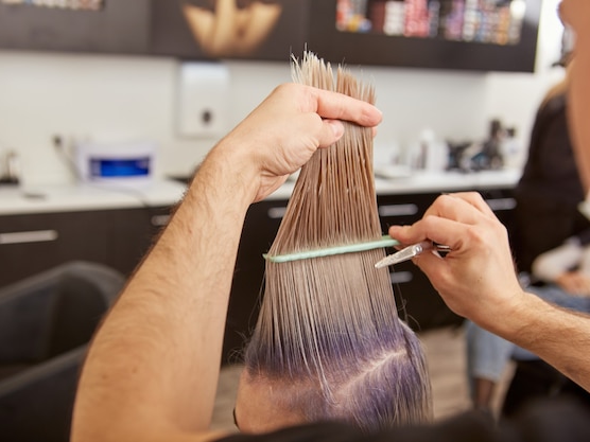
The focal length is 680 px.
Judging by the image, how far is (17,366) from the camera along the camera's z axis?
1.97 m

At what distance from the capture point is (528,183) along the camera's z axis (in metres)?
3.03

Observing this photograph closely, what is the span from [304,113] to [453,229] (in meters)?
0.29

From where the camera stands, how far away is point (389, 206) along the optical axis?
126 inches

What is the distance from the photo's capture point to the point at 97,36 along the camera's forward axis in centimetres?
273

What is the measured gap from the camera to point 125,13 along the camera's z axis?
275cm

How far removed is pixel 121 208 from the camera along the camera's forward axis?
2.71m

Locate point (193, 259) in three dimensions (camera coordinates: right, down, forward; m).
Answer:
(-0.12, 0.05, 0.83)

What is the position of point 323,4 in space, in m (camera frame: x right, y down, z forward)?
(0.13, -1.01, 3.17)

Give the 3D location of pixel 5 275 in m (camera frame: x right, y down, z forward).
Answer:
(-1.09, 0.20, 2.56)

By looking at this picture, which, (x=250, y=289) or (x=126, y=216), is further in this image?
(x=126, y=216)

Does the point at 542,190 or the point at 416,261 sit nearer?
the point at 416,261

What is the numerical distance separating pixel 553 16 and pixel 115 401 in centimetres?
410

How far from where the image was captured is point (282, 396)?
0.91 metres

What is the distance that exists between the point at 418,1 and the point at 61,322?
8.37 ft

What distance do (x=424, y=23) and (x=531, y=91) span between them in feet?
3.76

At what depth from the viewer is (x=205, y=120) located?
3.32m

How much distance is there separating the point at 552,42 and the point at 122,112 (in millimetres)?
2701

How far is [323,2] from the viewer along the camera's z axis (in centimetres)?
317

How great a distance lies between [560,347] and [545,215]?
6.84 ft

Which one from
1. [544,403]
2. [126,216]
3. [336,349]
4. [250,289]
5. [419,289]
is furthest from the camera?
[419,289]

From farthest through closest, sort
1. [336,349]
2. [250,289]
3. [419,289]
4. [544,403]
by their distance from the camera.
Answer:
1. [419,289]
2. [250,289]
3. [336,349]
4. [544,403]

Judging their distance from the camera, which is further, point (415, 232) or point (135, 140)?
point (135, 140)
